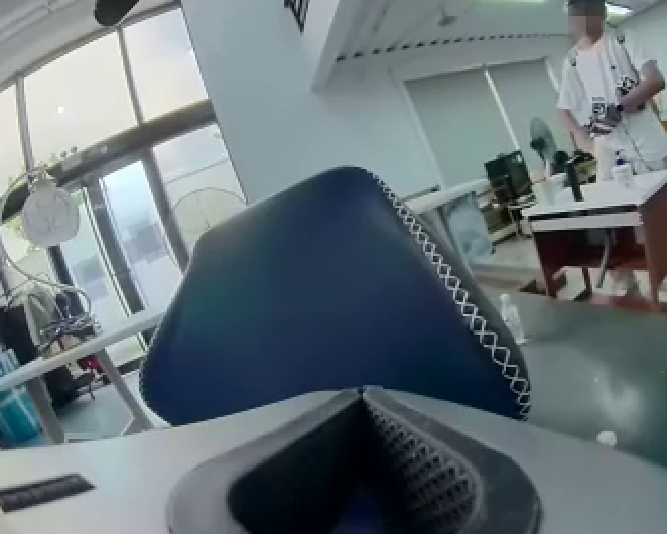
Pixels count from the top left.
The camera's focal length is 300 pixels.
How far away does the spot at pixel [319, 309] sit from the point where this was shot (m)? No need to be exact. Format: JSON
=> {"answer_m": 0.27}
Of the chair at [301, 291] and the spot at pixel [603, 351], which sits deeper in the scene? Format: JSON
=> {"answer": "spot at pixel [603, 351]"}
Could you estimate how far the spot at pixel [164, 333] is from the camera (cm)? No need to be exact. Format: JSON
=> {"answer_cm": 39}
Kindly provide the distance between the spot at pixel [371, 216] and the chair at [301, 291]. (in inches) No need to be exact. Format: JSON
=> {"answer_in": 4}
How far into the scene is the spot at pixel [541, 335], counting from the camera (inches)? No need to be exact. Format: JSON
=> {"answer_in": 43}
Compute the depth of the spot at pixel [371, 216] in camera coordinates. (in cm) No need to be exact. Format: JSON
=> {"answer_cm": 26}
